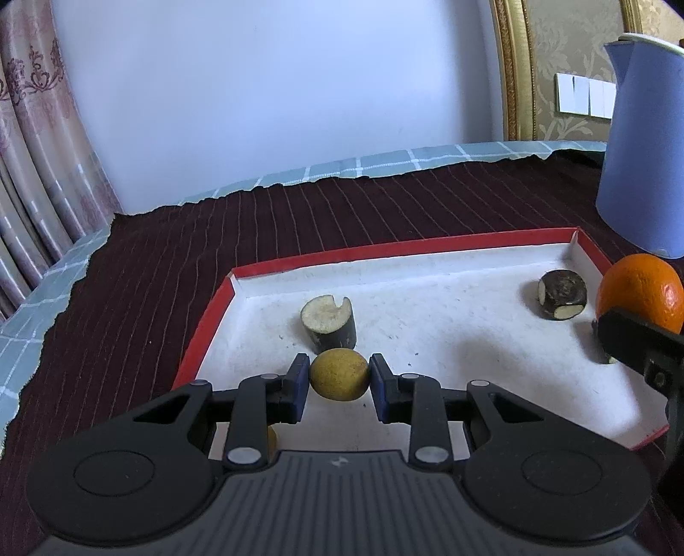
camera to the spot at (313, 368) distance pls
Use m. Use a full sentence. Along the camera's viewing axis, the spot at (313, 368) is 0.146 m out.
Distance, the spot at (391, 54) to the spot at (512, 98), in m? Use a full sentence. The distance separating the spot at (391, 54) and the spot at (512, 98) is roughly 0.290 m.
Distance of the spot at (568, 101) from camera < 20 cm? Nope
